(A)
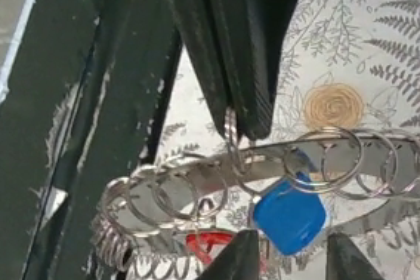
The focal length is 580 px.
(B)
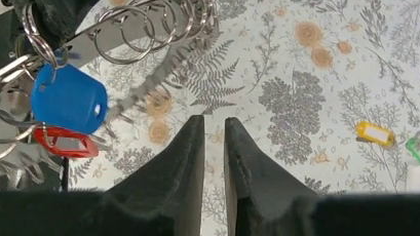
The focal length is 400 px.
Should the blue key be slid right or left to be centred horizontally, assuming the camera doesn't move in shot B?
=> right
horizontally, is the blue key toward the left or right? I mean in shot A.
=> right
